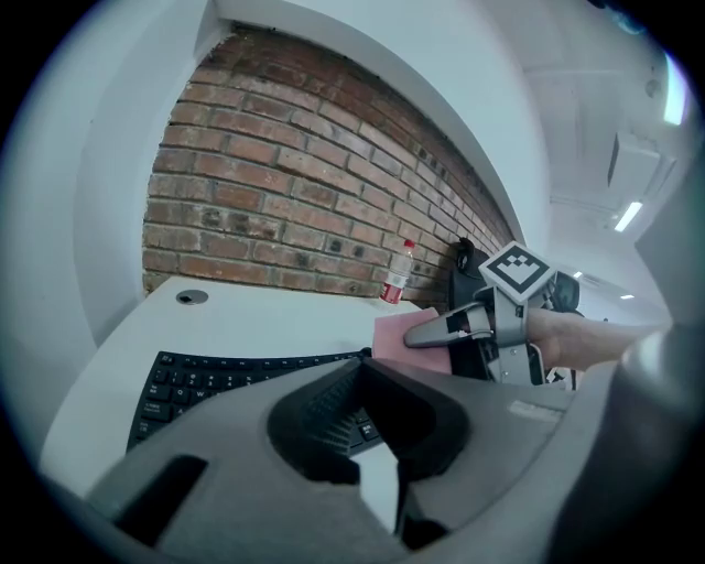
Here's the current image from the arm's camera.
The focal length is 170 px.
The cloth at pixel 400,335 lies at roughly 221 mm from the camera.
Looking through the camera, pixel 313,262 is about 457 mm away.
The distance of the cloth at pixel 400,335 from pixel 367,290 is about 363 mm.
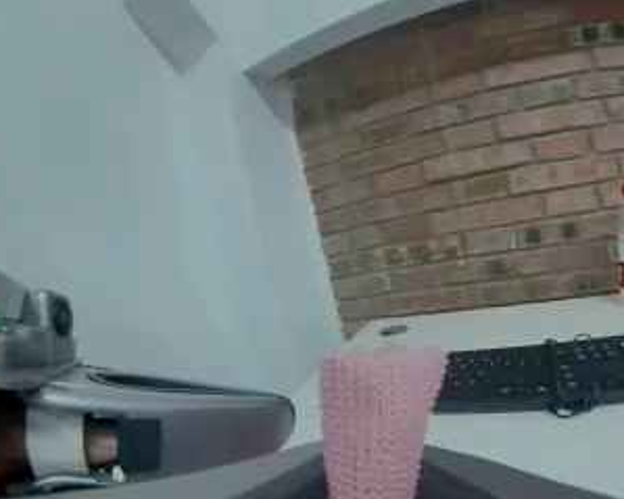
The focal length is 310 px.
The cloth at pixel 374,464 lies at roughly 63 mm from the camera.
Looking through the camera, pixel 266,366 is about 670 mm away.
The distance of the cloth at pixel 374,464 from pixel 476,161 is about 697 mm.
